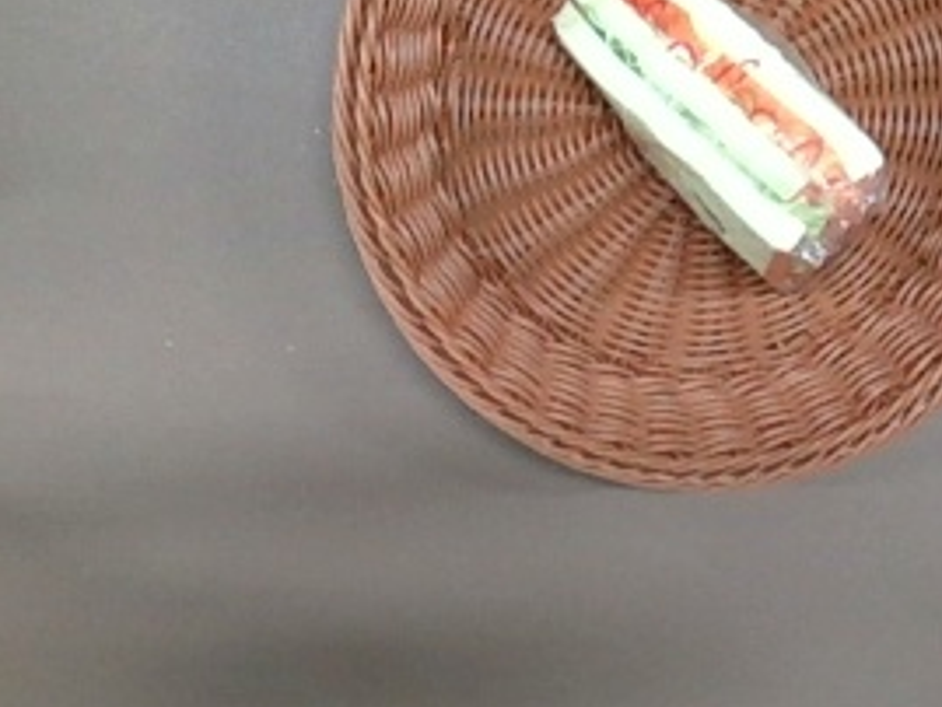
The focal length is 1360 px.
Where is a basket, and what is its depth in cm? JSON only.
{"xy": [499, 295], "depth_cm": 57.4}
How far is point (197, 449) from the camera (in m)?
0.611
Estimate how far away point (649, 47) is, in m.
0.495
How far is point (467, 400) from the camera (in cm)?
55.0
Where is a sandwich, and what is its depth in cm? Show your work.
Position in the image: (716, 110)
Opposite edges: (657, 162), (773, 46)
Apparent size = sqrt((773 - 657)^2 + (162 - 46)^2) = 164 px
Real size ≈ 5.6 cm
Depth = focal length * real size / apparent size = 1360 * 5.6 / 164 = 46.4 cm
